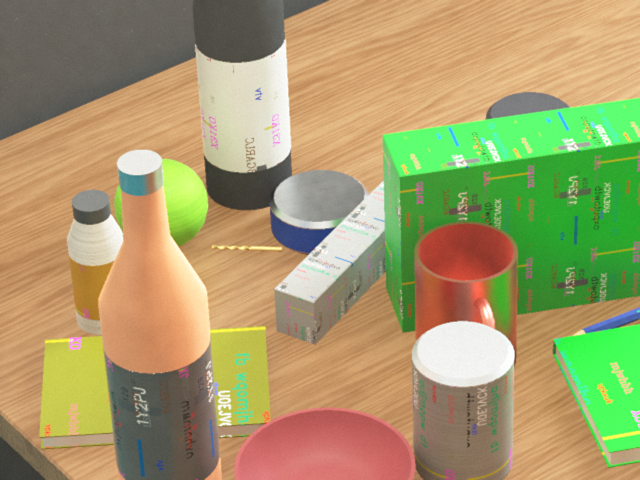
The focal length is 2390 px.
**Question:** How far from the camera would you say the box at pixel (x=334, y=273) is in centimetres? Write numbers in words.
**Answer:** one hundred ninety-two centimetres

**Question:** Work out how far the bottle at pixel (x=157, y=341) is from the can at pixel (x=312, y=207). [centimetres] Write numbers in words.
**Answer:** forty centimetres

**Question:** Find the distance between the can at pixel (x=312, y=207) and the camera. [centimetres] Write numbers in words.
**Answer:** two hundred one centimetres

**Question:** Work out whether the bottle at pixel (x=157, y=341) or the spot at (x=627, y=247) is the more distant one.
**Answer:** the spot at (x=627, y=247)

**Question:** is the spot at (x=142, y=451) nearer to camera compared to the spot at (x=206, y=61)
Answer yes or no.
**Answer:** yes

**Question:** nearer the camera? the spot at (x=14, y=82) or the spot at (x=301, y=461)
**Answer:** the spot at (x=301, y=461)

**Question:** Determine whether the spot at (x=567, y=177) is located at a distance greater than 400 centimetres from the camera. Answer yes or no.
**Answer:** no

